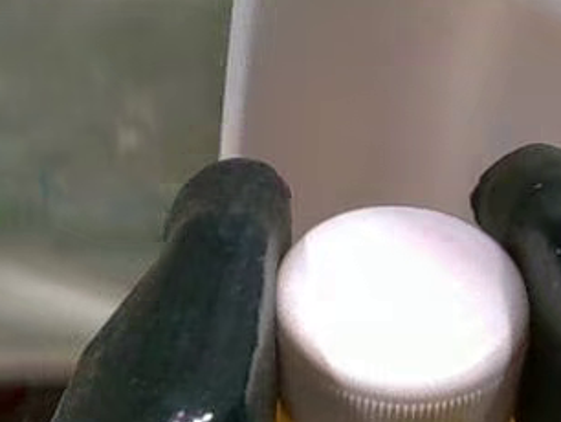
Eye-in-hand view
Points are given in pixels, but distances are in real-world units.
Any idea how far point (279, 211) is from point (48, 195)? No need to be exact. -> Approx. 46 cm.
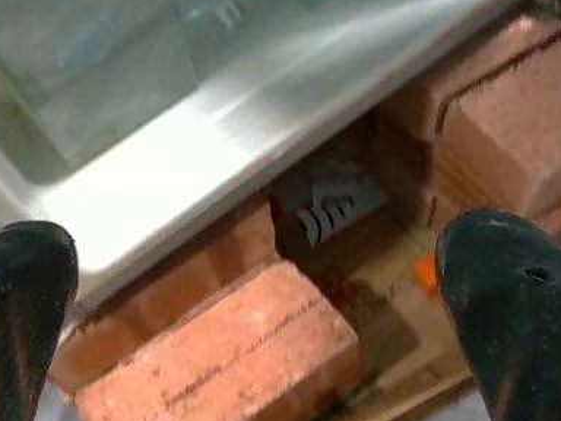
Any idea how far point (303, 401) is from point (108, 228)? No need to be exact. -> Approx. 21 cm.
